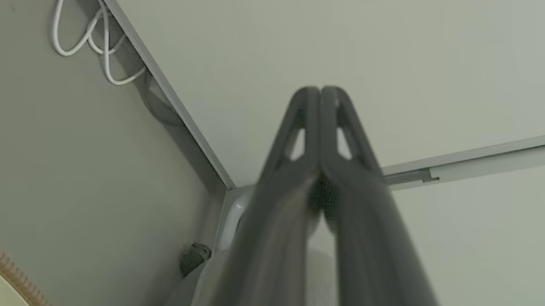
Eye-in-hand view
Q1. Which has more distance from the camera: the point at column 56, row 117 or the point at column 464, row 237? Answer in a sentence.
A1. It would be the point at column 464, row 237.

Q2. Between the point at column 485, row 259 and the point at column 317, row 34, which is further from where the shot was taken? Tell me briefly.
A2. Looks like the point at column 485, row 259.

Q3. Distance of the point at column 472, row 299 from the lens (cm)? Answer in a sentence.
A3. It's roughly 121.7 cm from the lens.

Q4. In terms of depth, which comes first from the camera: the point at column 60, row 273 or the point at column 234, row 104? Tell me briefly.
A4. Closer: the point at column 60, row 273

Q5. How far is it from the point at column 60, row 273 over to the point at column 56, row 117 (cm)? Answer in a sentence.
A5. I get 22.2 cm.

Q6. Between the point at column 464, row 237 and the point at column 234, row 104, what's the distance (cm)? Answer in a sentence.
A6. That's roughly 61.7 cm.

Q7. What is the direct line distance between the point at column 472, row 299 and the point at column 485, row 259 (cm)? Tell me briefly.
A7. Somewhere around 18.0 cm.

